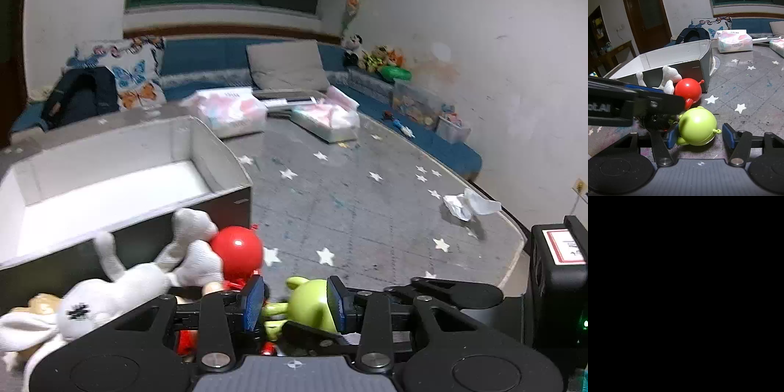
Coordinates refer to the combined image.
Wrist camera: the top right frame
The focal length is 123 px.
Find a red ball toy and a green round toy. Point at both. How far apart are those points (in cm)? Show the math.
Red ball toy: at (688, 89), depth ≈ 20.5 cm
Green round toy: at (698, 126), depth ≈ 12.3 cm
Offset across the image ≈ 4.5 cm
Depth offset = 20.5 - 12.3 = 8.2 cm
Total distance = √(offset across the image² + depth offset²) = √(4.5² + 8.2²) = 9.4 cm
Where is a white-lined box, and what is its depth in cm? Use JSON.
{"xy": [684, 55], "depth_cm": 40.4}
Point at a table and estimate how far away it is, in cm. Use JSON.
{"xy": [775, 96], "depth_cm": 20.2}
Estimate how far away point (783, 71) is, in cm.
26.2
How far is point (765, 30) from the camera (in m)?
1.57
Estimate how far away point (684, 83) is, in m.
0.21
